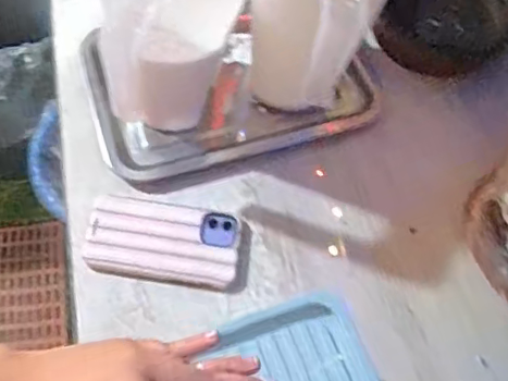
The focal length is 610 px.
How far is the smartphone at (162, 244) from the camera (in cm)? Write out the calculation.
Opposite edges: (84, 230), (241, 256)
Real span across the line of sight: about 15.8 cm
Span in the image = sqrt((241 - 84)^2 + (256 - 230)^2) = 159 px
Distance = focal length * real span / span in the image = 610 * 15.8 / 159 = 60.6 cm
